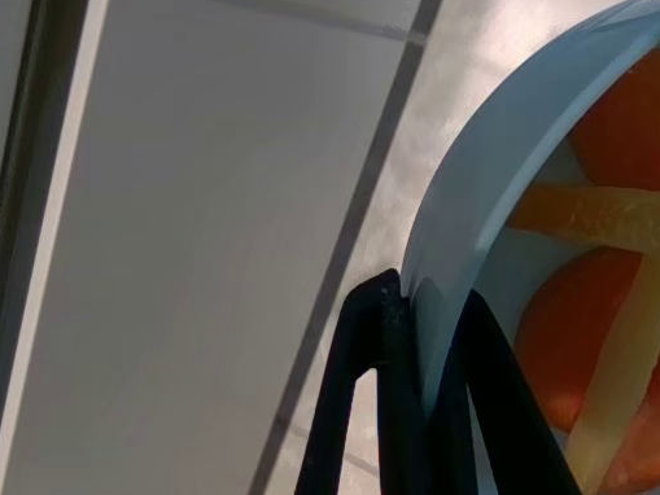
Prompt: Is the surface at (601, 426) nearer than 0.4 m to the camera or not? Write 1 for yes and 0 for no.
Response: 1

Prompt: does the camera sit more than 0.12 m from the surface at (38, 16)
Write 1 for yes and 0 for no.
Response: 1

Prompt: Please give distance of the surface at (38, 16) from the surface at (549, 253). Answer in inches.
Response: About 6.6 in.

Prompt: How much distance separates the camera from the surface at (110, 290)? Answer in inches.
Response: 14.4 in, roughly.

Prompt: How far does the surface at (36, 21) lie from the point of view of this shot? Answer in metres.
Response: Approximately 0.256 m.

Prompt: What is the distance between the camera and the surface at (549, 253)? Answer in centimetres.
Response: It's about 17.0 cm away.

